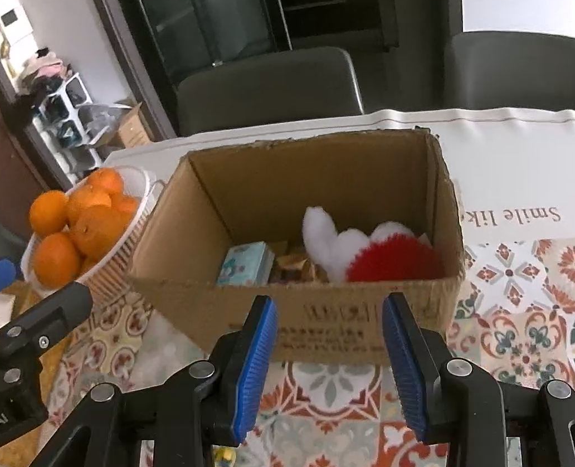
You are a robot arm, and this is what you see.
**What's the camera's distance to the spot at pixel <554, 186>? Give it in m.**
0.356 m.

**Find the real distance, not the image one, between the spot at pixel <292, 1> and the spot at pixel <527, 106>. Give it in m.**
2.880 m.

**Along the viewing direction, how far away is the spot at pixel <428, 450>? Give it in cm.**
22.8 cm.

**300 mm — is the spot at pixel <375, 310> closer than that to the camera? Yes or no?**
Yes.

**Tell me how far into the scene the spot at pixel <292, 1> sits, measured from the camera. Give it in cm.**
264.8 cm.

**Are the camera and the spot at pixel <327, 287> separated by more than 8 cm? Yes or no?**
Yes.

